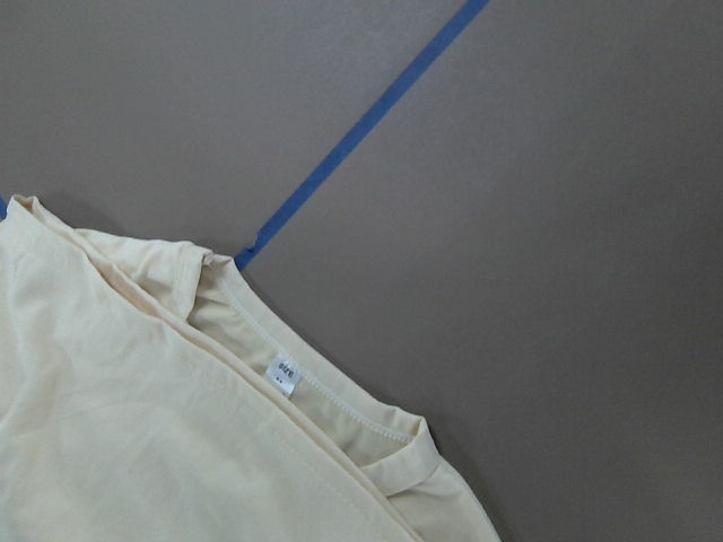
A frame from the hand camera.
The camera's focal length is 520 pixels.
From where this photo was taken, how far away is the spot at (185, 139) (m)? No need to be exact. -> Its depth is about 0.34 meters.
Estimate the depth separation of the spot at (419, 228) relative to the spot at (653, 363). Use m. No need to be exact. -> 0.04 meters more distance.
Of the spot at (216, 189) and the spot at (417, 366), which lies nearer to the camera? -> That's the spot at (417, 366).
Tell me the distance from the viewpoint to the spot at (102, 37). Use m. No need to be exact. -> Roughly 0.38 meters from the viewpoint.
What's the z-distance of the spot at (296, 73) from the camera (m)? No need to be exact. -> Roughly 0.32 meters.
